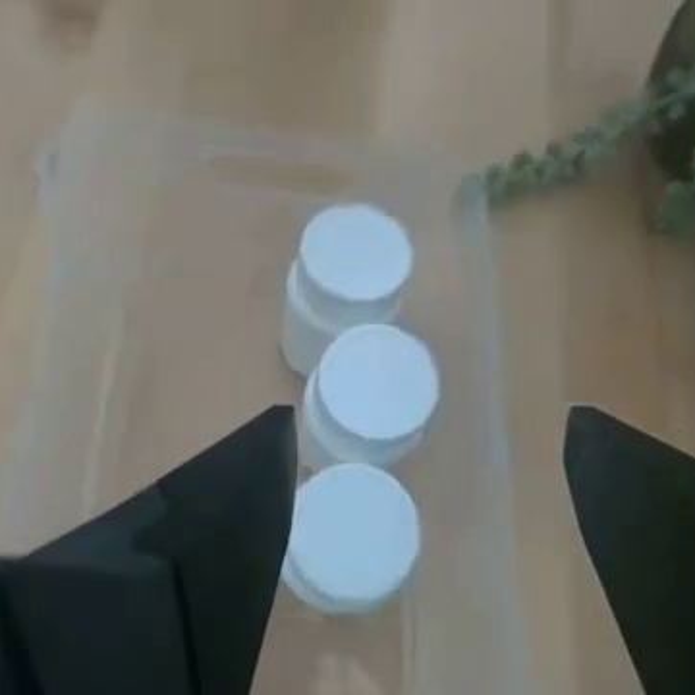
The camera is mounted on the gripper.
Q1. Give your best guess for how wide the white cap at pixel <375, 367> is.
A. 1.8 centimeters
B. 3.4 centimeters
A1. B

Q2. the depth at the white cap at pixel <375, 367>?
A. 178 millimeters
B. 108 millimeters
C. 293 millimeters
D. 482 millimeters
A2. A

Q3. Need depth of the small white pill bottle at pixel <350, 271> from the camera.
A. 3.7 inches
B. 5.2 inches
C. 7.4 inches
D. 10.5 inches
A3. C

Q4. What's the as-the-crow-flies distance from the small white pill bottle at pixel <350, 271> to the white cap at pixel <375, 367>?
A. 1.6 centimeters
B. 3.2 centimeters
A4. B

